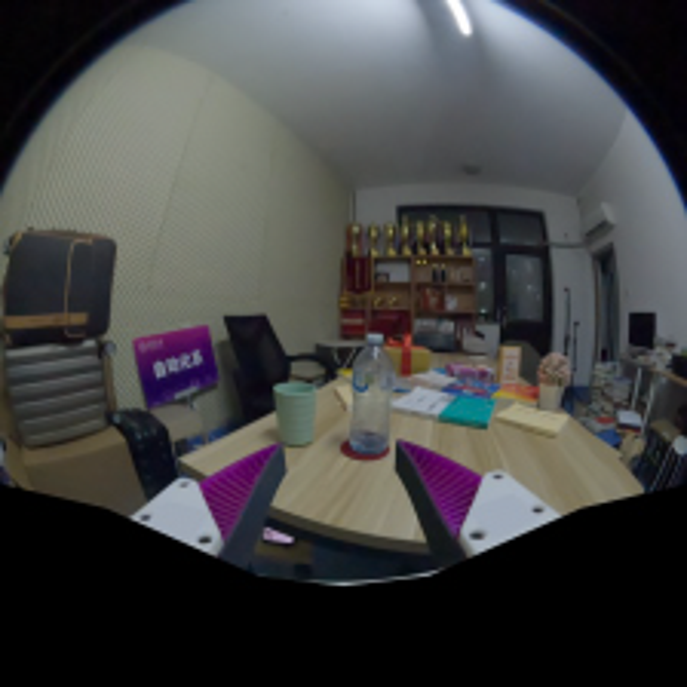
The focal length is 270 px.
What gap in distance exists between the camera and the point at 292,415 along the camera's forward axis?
472mm

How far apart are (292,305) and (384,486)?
2.473 meters

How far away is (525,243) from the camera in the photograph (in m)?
3.015

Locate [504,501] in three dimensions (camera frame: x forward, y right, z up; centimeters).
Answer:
(7.0, 5.7, -5.7)

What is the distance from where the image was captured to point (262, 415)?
1.552 meters

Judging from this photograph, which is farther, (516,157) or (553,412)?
(516,157)

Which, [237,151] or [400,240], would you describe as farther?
[400,240]

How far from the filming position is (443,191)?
3272 millimetres

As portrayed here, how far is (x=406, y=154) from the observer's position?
2.595m

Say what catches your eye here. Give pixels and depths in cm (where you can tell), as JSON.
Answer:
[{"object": "purple sign", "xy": [179, 372], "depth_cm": 148.5}, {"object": "wooden table", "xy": [516, 455], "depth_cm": 40.4}, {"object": "teal book", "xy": [467, 409], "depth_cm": 64.3}, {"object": "pale green cup", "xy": [299, 412], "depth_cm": 47.3}, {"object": "clear plastic water bottle", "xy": [372, 403]}, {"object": "suitcase", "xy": [53, 391]}]

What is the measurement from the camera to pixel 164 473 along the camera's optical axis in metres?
0.889

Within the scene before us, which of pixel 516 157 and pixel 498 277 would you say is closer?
pixel 516 157

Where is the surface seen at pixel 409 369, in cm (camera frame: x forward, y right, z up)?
(107.8, 26.4, -11.3)

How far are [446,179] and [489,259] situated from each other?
51.22 inches

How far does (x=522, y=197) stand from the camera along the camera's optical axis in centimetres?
285.4

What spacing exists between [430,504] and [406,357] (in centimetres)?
100.6

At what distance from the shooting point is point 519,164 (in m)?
2.199

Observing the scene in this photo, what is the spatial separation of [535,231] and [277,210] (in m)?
3.519
